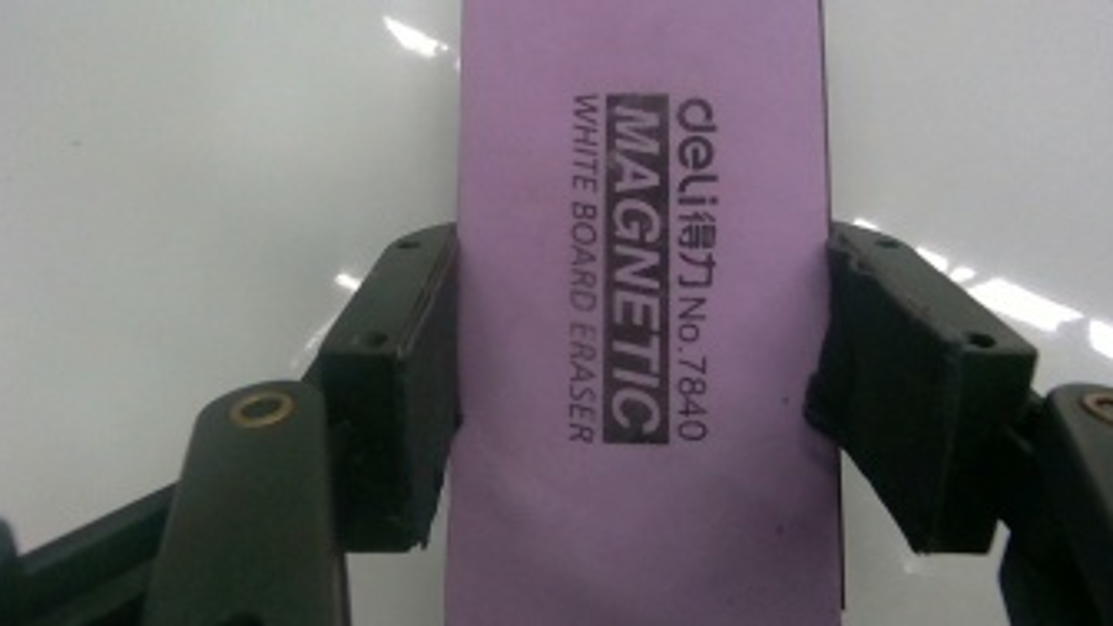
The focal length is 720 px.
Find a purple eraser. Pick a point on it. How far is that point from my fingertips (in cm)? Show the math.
Where the fingertips would meet: pixel (632, 280), depth ≈ 11.2 cm
Purple eraser: pixel (647, 478), depth ≈ 9.6 cm
Forward = object depth - fingertip depth = 9.6 - 11.2 = -1.6 cm
Right of the fingertips ≈ 0.1 cm
Down from the fingertips ≈ 2.6 cm
Total distance = √(forward² + right² + down²) = √((-1.6)² + 0.1² + 2.6²) = 3.1 cm
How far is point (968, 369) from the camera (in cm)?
6.7
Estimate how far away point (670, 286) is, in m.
0.096
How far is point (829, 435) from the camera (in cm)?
9.3
